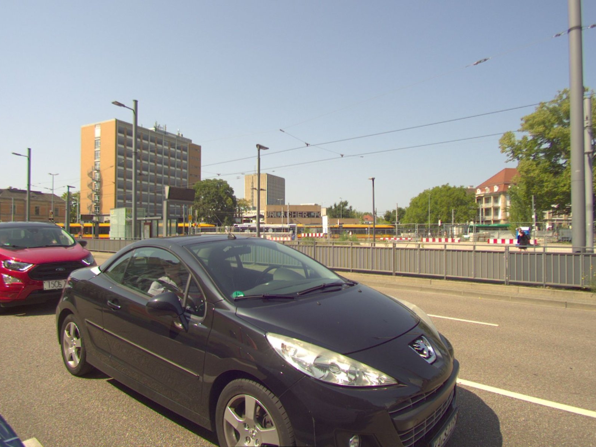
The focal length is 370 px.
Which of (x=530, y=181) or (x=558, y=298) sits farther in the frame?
(x=530, y=181)

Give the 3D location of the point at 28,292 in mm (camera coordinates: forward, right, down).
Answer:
(5922, -4484, 1116)

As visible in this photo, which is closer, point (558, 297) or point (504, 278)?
point (558, 297)

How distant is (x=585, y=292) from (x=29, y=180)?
40.3 m

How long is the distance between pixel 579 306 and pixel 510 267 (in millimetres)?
1541

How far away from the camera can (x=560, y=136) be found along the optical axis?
50.3 metres

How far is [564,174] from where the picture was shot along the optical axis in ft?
161

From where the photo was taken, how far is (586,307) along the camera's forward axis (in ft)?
25.8

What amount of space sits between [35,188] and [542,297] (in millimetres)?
39522

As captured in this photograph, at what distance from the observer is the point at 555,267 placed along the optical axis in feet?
28.5

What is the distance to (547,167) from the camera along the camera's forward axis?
173ft

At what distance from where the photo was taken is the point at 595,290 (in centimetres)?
840

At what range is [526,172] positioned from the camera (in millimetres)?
52731

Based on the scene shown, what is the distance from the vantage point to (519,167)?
52.8 meters

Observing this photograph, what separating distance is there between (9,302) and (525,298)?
10.1 metres

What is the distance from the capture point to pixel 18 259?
5955 millimetres

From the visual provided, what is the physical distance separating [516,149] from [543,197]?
787 centimetres

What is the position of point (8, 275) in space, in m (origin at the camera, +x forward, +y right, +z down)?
(5.86, -4.79, 0.84)

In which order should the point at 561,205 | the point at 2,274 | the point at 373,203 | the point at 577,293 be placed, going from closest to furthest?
the point at 2,274
the point at 577,293
the point at 373,203
the point at 561,205

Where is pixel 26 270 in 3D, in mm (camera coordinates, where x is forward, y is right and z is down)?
(5882, -4503, 752)

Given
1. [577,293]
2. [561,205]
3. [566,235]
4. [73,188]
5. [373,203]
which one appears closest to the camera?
[577,293]

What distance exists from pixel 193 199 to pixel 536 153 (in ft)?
184

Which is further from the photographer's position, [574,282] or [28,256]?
[574,282]
